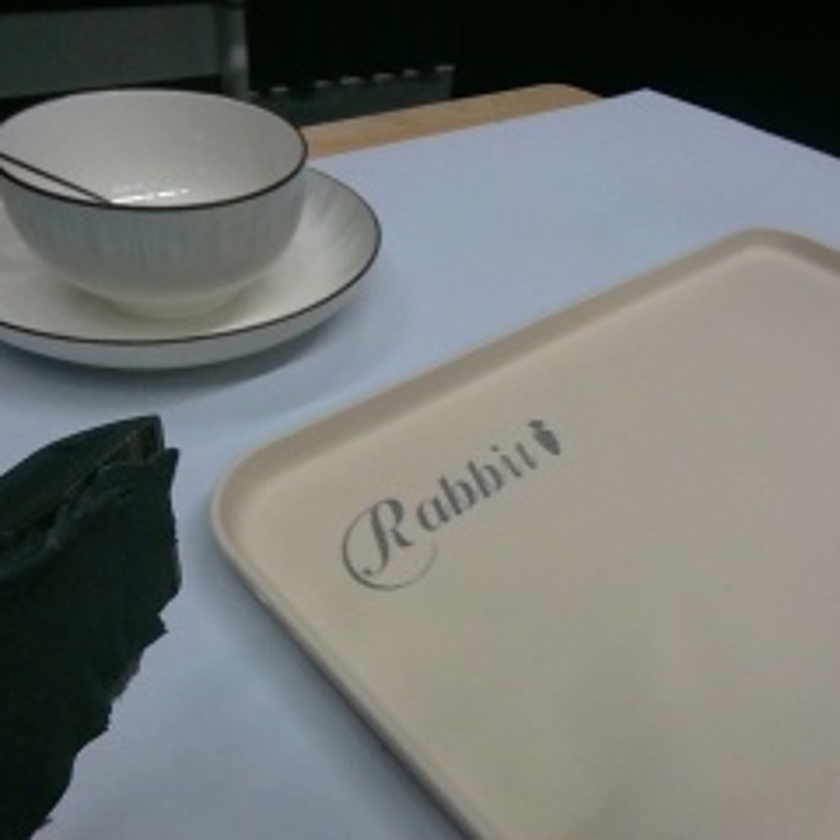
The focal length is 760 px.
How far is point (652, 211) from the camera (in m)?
0.479
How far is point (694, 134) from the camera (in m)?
0.611
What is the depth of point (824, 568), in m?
0.257
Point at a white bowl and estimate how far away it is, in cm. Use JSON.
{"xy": [190, 159], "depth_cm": 33.3}
